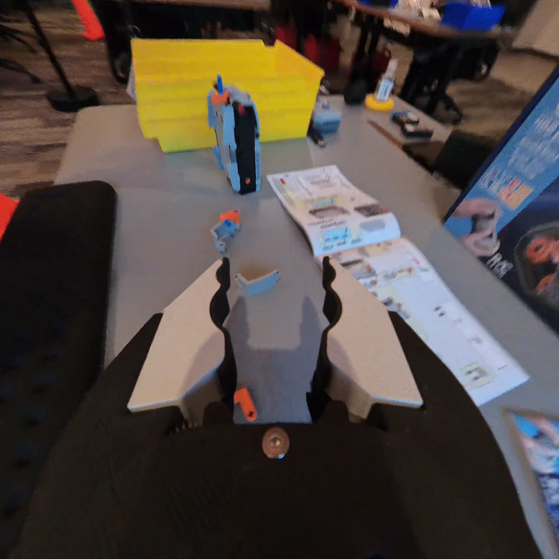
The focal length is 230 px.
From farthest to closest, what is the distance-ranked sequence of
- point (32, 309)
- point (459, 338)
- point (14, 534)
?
point (459, 338)
point (32, 309)
point (14, 534)

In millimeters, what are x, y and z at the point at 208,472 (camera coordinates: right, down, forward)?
(-14, 38, 46)

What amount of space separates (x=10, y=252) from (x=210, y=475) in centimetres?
31.6

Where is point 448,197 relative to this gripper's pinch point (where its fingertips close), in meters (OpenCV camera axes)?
(0.268, -0.116, 0.217)

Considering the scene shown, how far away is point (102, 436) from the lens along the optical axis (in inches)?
2.16

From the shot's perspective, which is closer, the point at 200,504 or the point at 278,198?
the point at 200,504

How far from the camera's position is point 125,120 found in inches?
17.87

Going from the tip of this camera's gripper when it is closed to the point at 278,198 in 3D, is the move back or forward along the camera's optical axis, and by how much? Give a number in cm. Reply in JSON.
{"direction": "forward", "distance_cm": 18.7}

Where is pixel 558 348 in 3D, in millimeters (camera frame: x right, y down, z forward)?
(271, 67, 228)

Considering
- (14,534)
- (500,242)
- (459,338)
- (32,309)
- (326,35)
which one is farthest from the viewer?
(326,35)

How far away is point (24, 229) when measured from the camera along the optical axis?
0.25 meters

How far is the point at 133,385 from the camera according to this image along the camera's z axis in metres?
0.07

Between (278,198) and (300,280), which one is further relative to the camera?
(278,198)

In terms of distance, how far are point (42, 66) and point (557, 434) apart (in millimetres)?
4468

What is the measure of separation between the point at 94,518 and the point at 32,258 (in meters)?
0.28

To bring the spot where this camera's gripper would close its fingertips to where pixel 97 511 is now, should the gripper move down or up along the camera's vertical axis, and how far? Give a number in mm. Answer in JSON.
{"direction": "down", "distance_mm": 54}

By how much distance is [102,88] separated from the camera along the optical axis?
2.36 m

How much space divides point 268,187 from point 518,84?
5.55 m

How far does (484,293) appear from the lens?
0.862 feet

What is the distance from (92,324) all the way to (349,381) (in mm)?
224

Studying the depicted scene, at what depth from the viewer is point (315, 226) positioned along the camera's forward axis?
0.28 meters

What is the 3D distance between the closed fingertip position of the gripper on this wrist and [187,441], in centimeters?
11.5

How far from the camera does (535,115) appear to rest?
21.4 cm

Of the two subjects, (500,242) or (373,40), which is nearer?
(500,242)

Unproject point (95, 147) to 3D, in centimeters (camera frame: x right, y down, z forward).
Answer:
(-30.4, -21.8, 38.8)

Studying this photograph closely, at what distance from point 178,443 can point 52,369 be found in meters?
0.19

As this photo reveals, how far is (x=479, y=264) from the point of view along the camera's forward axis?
0.948 feet
